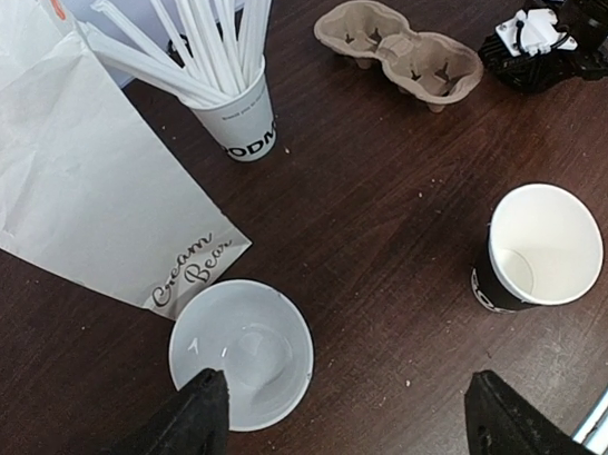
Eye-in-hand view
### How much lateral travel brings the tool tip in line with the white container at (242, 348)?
Left 9.1 cm.

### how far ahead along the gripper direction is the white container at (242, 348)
15.6 cm.

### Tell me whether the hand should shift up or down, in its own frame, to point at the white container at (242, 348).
Down.

